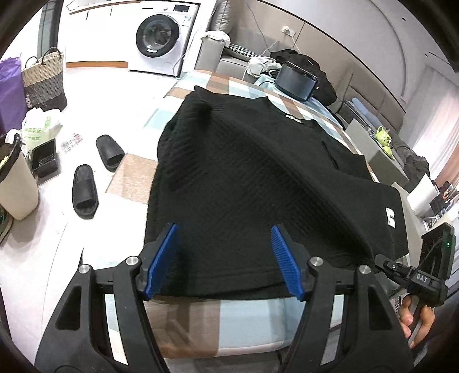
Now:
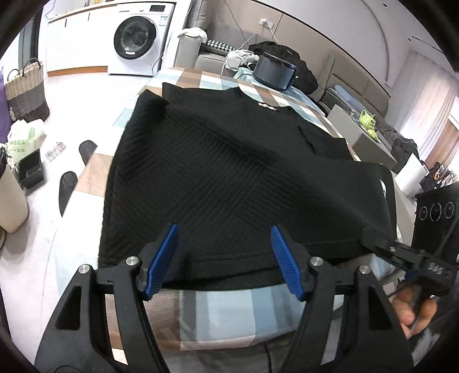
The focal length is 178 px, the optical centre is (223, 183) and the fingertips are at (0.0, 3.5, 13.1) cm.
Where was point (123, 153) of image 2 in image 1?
[170, 161]
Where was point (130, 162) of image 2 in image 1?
[177, 171]
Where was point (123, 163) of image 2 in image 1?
[171, 171]
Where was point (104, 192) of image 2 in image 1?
[146, 200]
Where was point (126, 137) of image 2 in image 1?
[174, 143]
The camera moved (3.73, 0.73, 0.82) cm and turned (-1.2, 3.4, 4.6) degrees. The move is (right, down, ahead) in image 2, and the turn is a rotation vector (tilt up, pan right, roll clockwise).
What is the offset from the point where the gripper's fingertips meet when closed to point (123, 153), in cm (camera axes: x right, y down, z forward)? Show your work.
In image 1: (170, 161)
Lens distortion: too large to triangulate
Depth by eye ≈ 17.4 cm
Right of the camera ≈ -11.2 cm
Down from the camera ≈ -3.3 cm
Offset = (right, down, depth) - fingertips = (-11.2, -3.3, 17.4) - (0.0, 3.5, 13.1) = (-11.2, -6.8, 4.3) cm
Is that point where the fingertips would close? no
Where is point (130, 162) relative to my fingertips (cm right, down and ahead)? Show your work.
In image 1: (177, 171)
Lens distortion: too large to triangulate
Depth by eye ≈ 17.6 cm
Right of the camera ≈ -10.2 cm
Down from the camera ≈ -2.3 cm
Offset = (right, down, depth) - fingertips = (-10.2, -2.3, 17.6) - (0.0, 3.5, 13.1) = (-10.2, -5.8, 4.5) cm
Is that point where the fingertips would close? no
